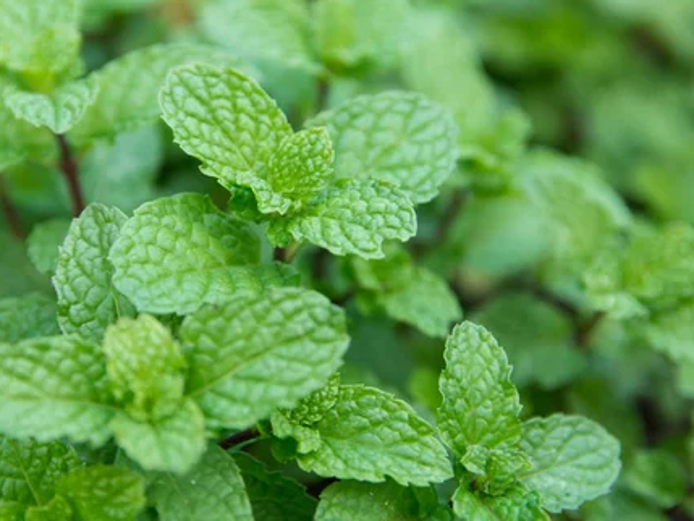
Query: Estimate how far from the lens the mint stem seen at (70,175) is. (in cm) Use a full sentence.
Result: Seen from the camera, the mint stem seen at (70,175) lies at a depth of 28.0 centimetres.
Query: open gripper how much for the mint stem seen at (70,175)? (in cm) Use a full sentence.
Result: A gripper closing on the mint stem seen at (70,175) needs an opening of about 0.3 centimetres.
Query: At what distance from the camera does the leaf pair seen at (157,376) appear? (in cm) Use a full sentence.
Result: In this image, the depth of the leaf pair seen at (157,376) is roughly 23.1 centimetres.
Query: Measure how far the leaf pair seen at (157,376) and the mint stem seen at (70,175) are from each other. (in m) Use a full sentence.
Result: Between the leaf pair seen at (157,376) and the mint stem seen at (70,175), the distance is 0.064 metres.
